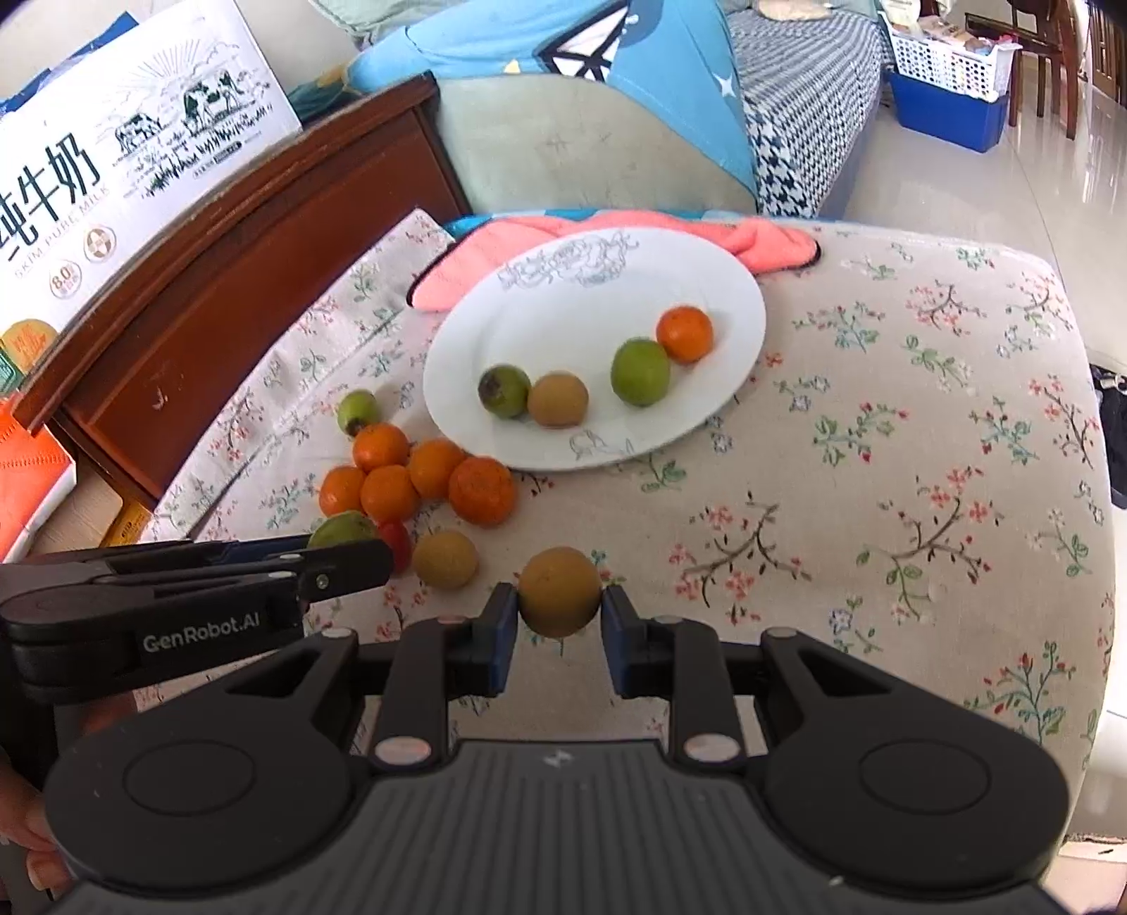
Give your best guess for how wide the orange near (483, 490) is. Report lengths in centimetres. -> approximately 3.2 cm
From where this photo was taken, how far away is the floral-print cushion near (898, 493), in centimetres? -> approximately 19.4 cm
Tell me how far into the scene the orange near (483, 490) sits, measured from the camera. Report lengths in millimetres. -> approximately 236 mm
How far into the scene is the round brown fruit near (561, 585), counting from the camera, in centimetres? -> approximately 13.8 cm
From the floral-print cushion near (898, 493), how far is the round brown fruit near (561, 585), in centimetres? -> approximately 16.0 cm
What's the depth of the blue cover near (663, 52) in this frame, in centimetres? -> approximately 30.2 cm
